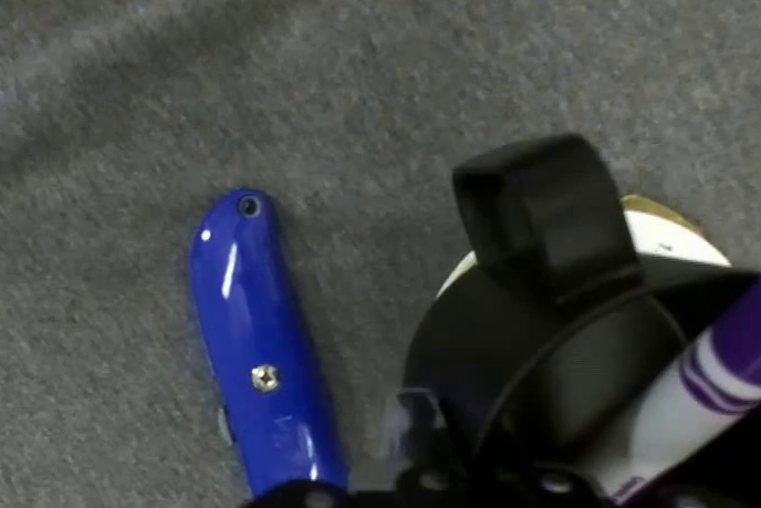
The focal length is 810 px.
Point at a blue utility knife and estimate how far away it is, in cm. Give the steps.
Position in the image: (246, 300)
Edge pixels: (209, 360), (306, 333)
Apparent size = sqrt((306 - 209)^2 + (360 - 333)^2) = 101 px
Physical size ≈ 3.3 cm
Distance from the camera = focal length * physical size / apparent size = 810 * 3.3 / 101 = 26.5 cm
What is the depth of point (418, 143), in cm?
26.1
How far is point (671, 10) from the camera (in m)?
0.25
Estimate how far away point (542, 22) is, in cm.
25.3
